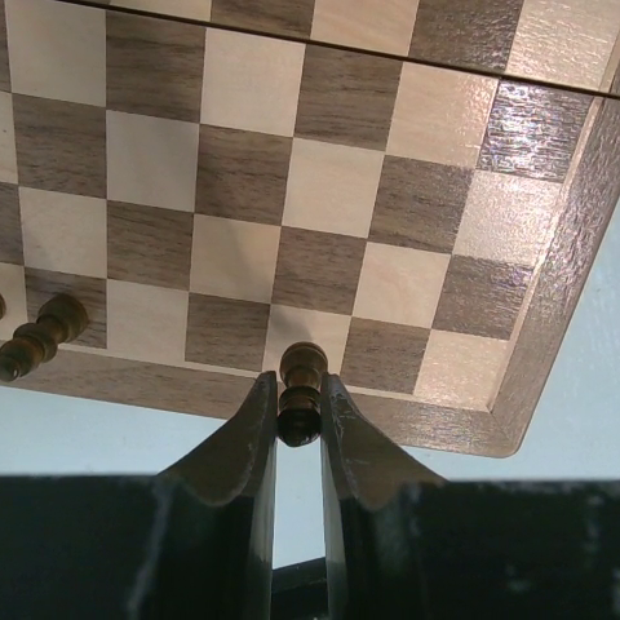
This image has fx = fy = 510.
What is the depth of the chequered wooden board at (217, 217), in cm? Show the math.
Real size ≈ 14.0 cm
Opposite edges: (185, 410), (248, 33)
Size in the image = √((248 - 185)² + (410 - 33)²) = 382 px
Depth = focal length × real size / size in the image = 510 × 14.0 / 382 = 18.7 cm
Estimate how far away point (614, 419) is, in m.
0.233
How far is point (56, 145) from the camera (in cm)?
16.6
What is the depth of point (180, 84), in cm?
15.8
